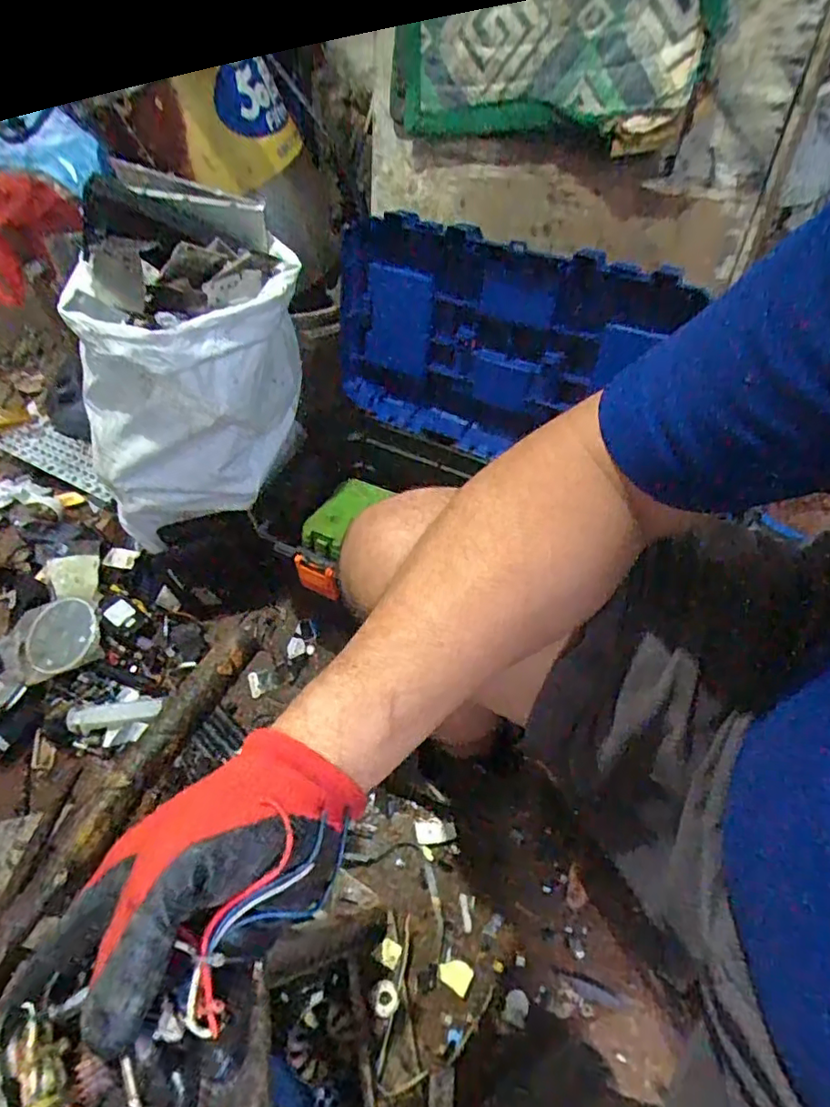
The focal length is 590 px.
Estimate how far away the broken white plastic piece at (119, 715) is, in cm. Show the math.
Edge pixels: (65, 723), (162, 705)
True size ≈ 13.9 cm
Size in pixels = √((162 - 65)² + (723 - 705)²) = 99 px
Distance = focal length · true size / size in pixels = 590 · 13.9 / 99 = 82.8 cm
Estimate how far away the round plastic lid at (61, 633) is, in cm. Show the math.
Edge pixels: (59, 599), (59, 675)
True size ≈ 11.4 cm
Size in pixels = 675 - 599 = 76 px
Distance = focal length · true size / size in pixels = 590 · 11.4 / 76 = 88.5 cm
